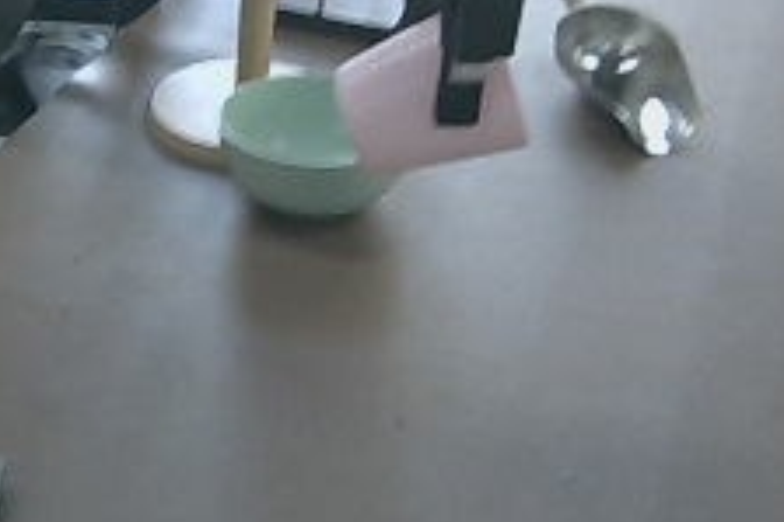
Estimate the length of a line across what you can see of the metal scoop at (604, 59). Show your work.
True span: about 7.2 cm
Edges: (577, 87), (646, 18)
Span in the image = sqrt((646 - 577)^2 + (87 - 18)^2) = 98 px
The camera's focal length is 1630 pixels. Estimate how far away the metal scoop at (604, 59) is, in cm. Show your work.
Distance = focal length * true span / span in the image = 1630 * 7.2 / 98 = 119.8 cm
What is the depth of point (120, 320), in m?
0.960
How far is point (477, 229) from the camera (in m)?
1.079
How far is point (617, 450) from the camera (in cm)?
84.9
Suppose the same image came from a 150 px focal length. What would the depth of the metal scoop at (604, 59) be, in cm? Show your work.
Distance = focal length * true span / span in the image = 150 * 7.2 / 98 = 11.0 cm
